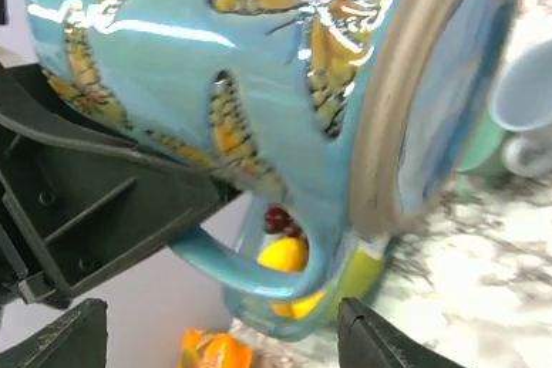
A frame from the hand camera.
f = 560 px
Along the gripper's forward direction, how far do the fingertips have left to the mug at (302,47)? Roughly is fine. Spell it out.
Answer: Two centimetres
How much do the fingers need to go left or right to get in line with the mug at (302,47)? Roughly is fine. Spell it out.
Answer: Right by two centimetres
